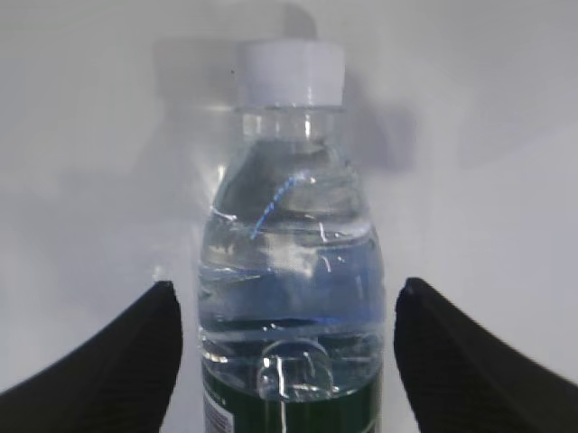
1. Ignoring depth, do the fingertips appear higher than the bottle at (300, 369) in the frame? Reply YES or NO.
YES.
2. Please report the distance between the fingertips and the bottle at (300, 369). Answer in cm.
That's about 2.3 cm.
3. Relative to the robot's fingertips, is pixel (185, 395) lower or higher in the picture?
Pixel (185, 395) is lower in the picture.
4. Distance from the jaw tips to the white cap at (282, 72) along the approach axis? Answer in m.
0.064 m ahead.
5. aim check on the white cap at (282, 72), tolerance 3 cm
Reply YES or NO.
NO.
